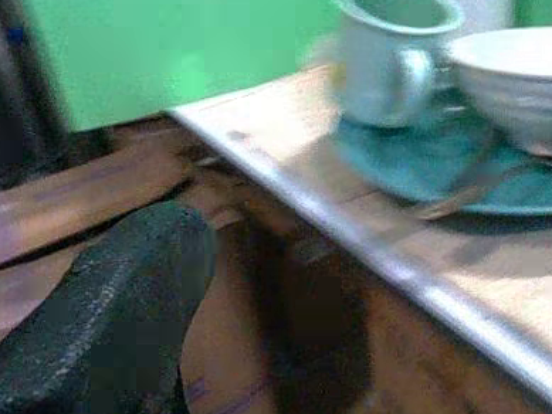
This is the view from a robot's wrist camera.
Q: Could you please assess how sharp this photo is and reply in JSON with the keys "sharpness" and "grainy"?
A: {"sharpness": "blurry", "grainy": true}
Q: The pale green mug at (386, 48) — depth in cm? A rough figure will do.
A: 31 cm.
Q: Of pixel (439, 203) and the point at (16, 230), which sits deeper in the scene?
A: The point at (16, 230).
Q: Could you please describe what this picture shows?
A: A dark gripper finger is beside a metal-edged tabletop holding a pale mug and a whitish bowl on a teal plate or tray, with a green surface behind.
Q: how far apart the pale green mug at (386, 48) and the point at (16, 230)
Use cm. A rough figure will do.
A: 46 cm.
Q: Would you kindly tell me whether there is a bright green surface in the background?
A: Yes, there is a bright green surface in the background.
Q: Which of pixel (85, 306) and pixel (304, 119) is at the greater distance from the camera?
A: Pixel (304, 119).
